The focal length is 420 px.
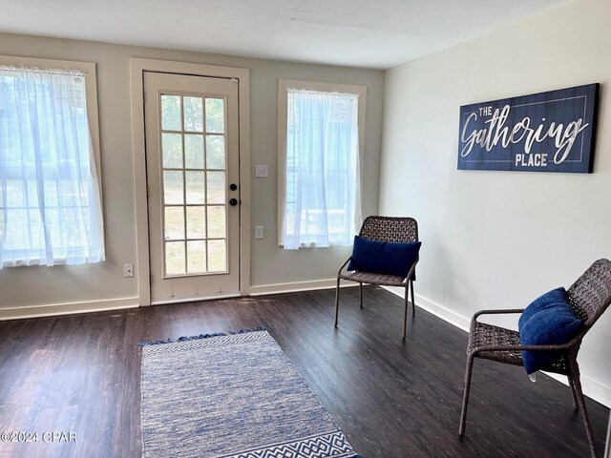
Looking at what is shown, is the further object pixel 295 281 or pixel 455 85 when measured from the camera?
pixel 295 281

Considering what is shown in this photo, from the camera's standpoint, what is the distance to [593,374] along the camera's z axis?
242cm

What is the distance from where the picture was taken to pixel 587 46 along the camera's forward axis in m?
2.41

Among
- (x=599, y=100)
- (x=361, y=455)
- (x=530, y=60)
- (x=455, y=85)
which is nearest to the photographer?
(x=361, y=455)

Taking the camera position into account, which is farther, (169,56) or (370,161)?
(370,161)

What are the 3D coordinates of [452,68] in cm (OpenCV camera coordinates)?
(120, -131, 346)

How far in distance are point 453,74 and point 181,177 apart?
8.12 ft

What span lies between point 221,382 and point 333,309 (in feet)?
5.09

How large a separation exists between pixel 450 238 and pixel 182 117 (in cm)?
254

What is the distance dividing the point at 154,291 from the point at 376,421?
250 cm

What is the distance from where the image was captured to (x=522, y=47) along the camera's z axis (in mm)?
2826

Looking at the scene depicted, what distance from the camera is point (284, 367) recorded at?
268 centimetres

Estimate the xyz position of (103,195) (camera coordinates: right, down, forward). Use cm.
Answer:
(-172, -29, 362)

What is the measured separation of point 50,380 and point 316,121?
3.02 m

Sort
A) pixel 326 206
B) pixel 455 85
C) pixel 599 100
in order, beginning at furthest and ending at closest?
pixel 326 206
pixel 455 85
pixel 599 100

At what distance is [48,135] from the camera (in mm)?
3350

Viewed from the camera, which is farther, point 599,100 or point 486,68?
point 486,68

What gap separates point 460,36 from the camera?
3219mm

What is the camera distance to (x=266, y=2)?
256 cm

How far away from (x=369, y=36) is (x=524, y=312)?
88.7 inches

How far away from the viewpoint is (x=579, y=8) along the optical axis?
244cm

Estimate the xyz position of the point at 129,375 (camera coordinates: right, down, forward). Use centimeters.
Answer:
(-107, 89, 258)

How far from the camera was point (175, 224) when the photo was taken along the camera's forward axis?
3.86 m
